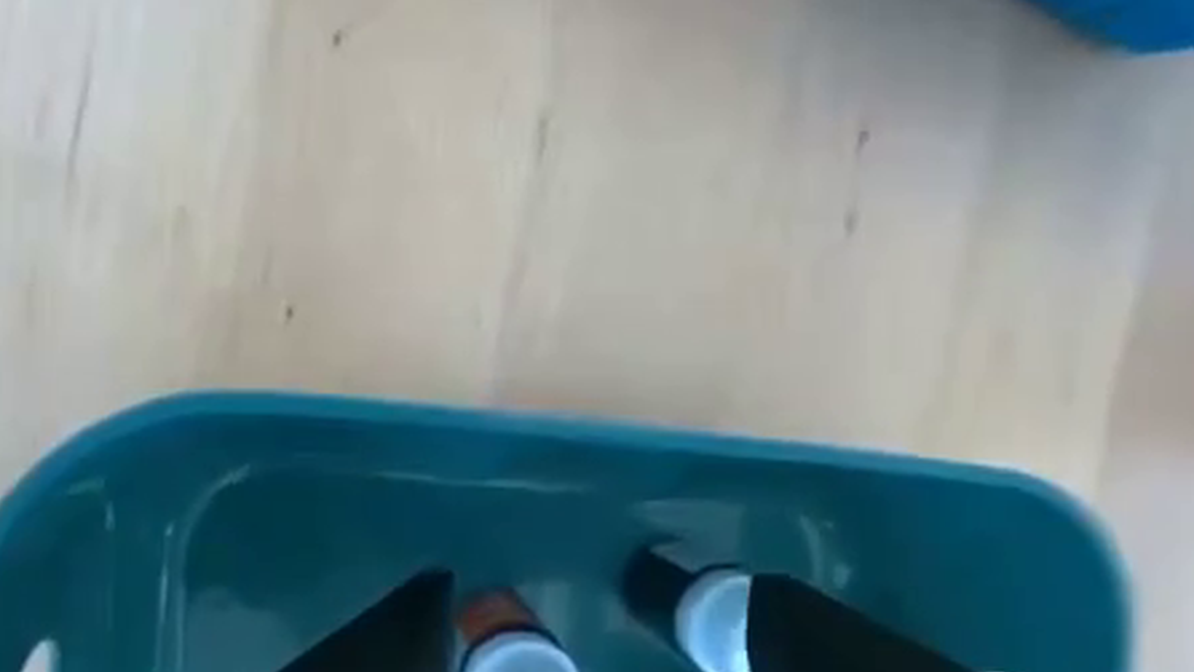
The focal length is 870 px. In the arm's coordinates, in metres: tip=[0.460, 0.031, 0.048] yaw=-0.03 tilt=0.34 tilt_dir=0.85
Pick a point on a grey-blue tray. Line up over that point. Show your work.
Grey-blue tray: at (105, 566)
Going straight down, the gripper lands at: (521, 535)
Offset right in the picture ~ -0.069 m
Offset up in the picture ~ 0.001 m
Picture right, in the arm's axes = (cos(yaw), sin(yaw)) = (cos(-0.03), sin(-0.03)) = (1.000, -0.030)
Picture up, in the arm's axes = (-sin(yaw), cos(yaw)) = (0.030, 1.000)
Move = offset right * picture right + offset up * picture up = -0.069 * (1.000, -0.030) + 0.001 * (0.030, 1.000) = (-0.069, 0.003) m
Goal = tip + move = (0.460, 0.031) + (-0.069, 0.003) = (0.391, 0.034) m
Length of the move = sqrt((-0.069)**2 + 0.003**2) = 0.069 m
Lined up before moving (within 0.02 m)? 0.069 >= 0.02, so no
